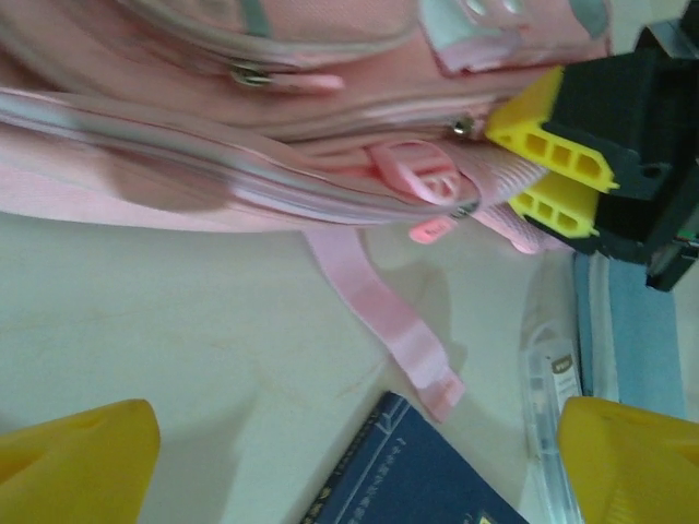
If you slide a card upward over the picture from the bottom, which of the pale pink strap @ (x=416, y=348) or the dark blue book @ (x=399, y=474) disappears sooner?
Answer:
the dark blue book
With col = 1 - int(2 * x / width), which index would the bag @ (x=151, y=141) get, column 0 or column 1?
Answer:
column 1
